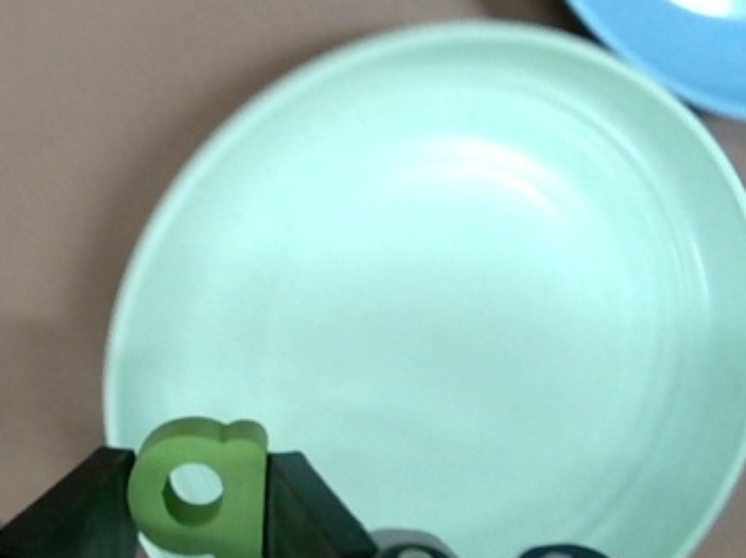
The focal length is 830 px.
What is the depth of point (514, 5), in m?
0.244
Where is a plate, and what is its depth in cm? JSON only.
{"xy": [467, 261], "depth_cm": 24.9}
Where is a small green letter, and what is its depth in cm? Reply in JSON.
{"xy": [225, 529], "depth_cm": 14.5}
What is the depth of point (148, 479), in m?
0.143
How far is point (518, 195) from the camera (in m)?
0.247
